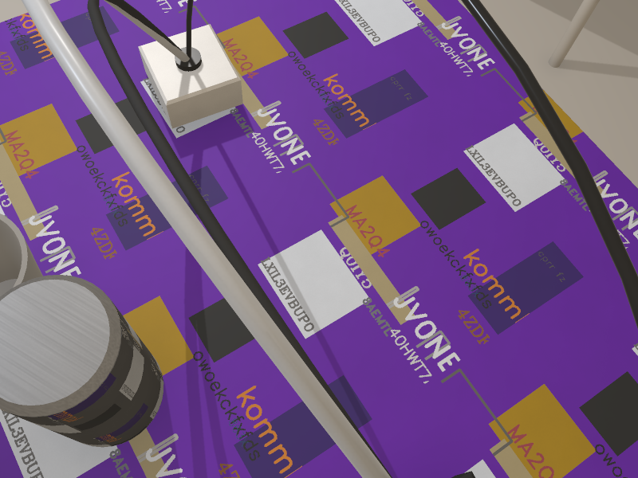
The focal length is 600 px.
the can @ <75, 362> depth value (millimetres): 267
point <442, 20> distance to camera (millimetres): 534
sensor-to-point <500, 41> distance (millimetres): 153
point <370, 36> depth estimate (millimetres): 521
viewer distance to point <94, 385> (millimetres): 266
estimated depth of point <459, 432> (millimetres): 383
depth reading for point <135, 342> (millimetres): 309
point <573, 52> range from camera (millimetres): 1411
